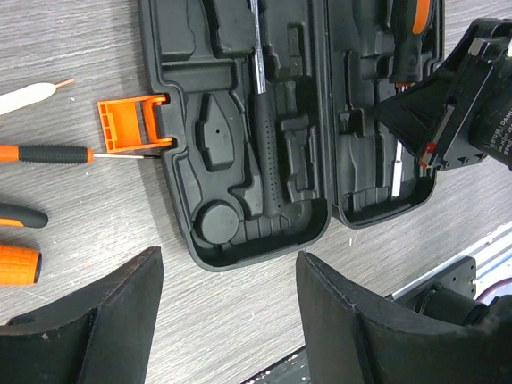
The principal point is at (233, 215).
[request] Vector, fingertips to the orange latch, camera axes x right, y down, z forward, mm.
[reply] -81, -91, 106
